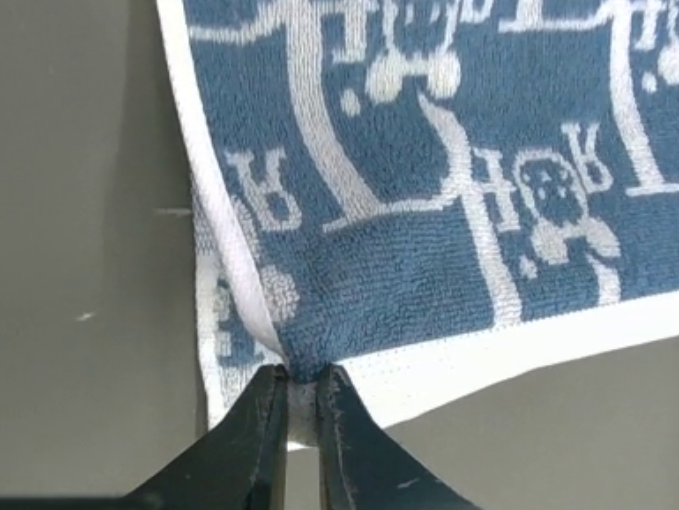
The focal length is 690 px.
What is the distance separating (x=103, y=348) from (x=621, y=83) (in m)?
0.182

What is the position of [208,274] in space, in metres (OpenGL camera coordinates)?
(-0.034, -0.005, -0.179)

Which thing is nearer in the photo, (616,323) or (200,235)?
(200,235)

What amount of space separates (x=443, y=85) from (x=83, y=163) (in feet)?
0.333

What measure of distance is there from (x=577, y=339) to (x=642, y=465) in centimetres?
12.0

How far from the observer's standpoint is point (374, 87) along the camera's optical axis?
0.623ft

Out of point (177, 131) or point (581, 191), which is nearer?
point (177, 131)

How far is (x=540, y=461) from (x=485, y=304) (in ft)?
0.343

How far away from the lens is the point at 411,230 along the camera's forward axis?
0.182 metres

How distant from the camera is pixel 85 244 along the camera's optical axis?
6.47 inches

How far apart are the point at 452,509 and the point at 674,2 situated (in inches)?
8.83

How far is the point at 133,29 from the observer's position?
0.531 feet

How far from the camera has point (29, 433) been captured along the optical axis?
6.49 inches

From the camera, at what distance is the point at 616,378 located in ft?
0.894

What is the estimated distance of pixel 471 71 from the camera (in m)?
0.205

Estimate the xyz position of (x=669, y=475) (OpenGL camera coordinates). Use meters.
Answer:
(0.144, -0.097, -0.303)

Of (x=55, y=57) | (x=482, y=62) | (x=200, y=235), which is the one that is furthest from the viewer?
(x=482, y=62)

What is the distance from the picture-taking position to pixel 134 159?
167 mm

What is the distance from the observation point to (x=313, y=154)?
179 millimetres

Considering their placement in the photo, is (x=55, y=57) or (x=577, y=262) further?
(x=577, y=262)

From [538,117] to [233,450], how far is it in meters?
0.159

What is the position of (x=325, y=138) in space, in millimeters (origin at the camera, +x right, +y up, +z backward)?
(-4, 30, -182)

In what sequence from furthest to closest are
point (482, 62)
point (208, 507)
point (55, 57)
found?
point (482, 62), point (55, 57), point (208, 507)
